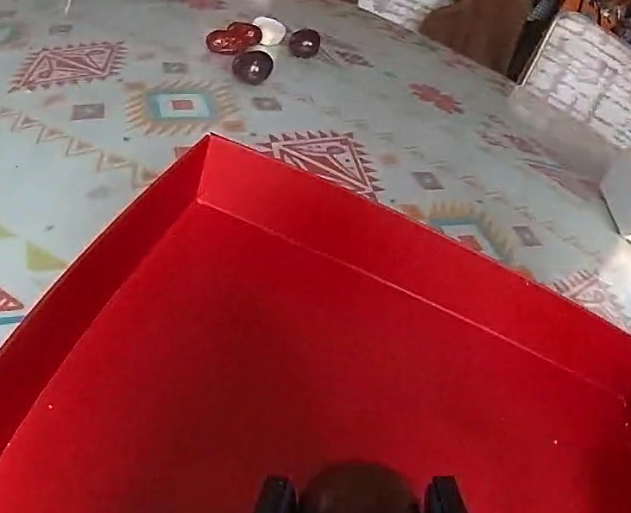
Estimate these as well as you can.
(1) Report the depth value at the spot at <534, 69>. I need it in centimeters. Answer in a sentence.
Solution: The spot at <534, 69> has a depth from the camera of 79.5 centimeters.
(2) Which has more distance from the camera: the spot at <243, 31> or the spot at <36, 226>? Answer in a sentence.
Solution: Between the spot at <36, 226> and the spot at <243, 31>, the one lying at greater depth is the spot at <243, 31>.
(3) How far away does the spot at <303, 290> sit from the point where this was shot in centimeters? Answer in a sentence.
Solution: As far as I can tell, the spot at <303, 290> is 20.9 centimeters from the camera.
(4) Is the spot at <288, 313> nearer the camera than the spot at <177, 120> is?
Solution: yes
(5) What is the distance between the camera and the spot at <406, 291> in centimeters? Answer in a sentence.
Solution: Measured from the camera, the spot at <406, 291> is 22.7 centimeters away.
